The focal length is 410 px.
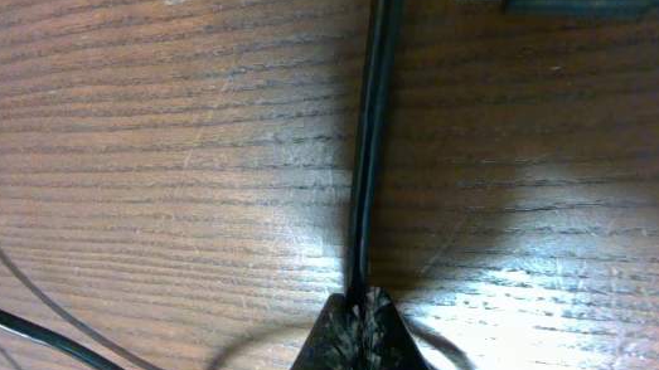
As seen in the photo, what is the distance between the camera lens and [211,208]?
10.2 centimetres

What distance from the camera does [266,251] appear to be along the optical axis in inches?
4.01

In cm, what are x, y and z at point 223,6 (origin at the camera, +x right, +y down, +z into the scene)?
(-2.0, -3.4, 7.9)

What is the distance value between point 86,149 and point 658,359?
14.0 centimetres

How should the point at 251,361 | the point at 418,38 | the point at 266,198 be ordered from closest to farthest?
the point at 418,38 → the point at 266,198 → the point at 251,361

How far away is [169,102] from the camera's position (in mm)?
92

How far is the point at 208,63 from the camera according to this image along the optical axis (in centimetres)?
8.5

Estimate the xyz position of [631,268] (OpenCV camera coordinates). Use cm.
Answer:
(5.7, 1.6, 7.4)

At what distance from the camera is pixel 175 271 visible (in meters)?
0.116

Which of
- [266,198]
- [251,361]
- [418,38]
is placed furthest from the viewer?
[251,361]

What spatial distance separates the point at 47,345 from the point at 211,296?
0.285 feet

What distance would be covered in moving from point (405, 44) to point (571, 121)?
0.103ft

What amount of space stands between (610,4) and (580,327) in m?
0.063

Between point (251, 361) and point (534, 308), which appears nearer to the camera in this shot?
point (534, 308)

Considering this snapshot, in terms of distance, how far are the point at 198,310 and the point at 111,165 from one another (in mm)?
47

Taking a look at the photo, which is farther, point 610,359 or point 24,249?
point 24,249

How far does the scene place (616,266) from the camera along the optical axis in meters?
0.075

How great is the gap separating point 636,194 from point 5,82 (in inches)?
5.61

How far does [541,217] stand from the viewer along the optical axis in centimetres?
7.6

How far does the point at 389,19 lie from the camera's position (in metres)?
0.069

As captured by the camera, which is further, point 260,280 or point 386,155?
point 260,280

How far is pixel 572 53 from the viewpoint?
6.3 centimetres

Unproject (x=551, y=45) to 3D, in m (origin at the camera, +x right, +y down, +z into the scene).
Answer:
(0.036, -0.022, 0.064)
